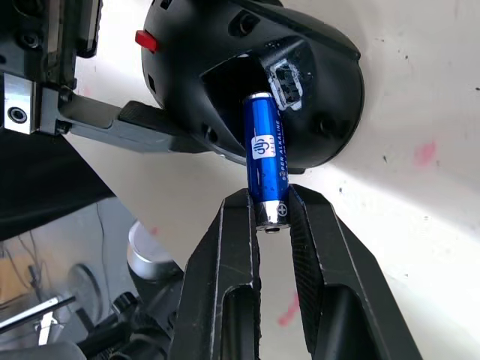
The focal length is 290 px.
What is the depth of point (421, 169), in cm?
10.1
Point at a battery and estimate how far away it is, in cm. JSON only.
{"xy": [267, 173], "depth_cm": 9.6}
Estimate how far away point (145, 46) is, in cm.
11.8
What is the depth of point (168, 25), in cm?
11.2
